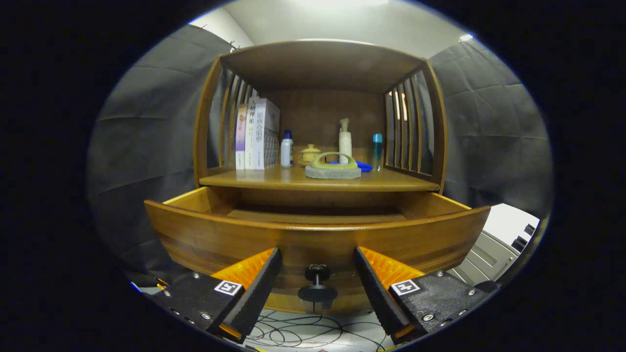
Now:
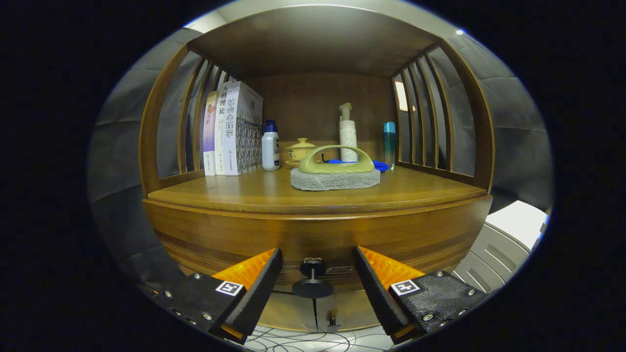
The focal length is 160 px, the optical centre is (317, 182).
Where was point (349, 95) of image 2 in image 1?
[349, 109]
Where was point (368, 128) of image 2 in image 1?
[362, 137]
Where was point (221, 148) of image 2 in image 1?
[250, 149]
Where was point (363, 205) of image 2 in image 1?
[344, 184]
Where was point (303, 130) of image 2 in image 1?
[311, 137]
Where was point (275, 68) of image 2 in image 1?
[290, 85]
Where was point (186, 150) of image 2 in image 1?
[223, 149]
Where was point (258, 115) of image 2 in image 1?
[277, 124]
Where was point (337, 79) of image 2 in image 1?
[339, 96]
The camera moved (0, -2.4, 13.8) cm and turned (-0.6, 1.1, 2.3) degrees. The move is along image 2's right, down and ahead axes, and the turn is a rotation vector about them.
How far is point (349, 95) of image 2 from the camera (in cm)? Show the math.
In image 1: (349, 109)
Lens distortion: too large to triangulate
Depth by eye ≈ 43.1 cm
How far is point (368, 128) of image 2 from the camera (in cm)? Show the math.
In image 1: (362, 137)
Lens distortion: too large to triangulate
Depth by eye ≈ 45.8 cm
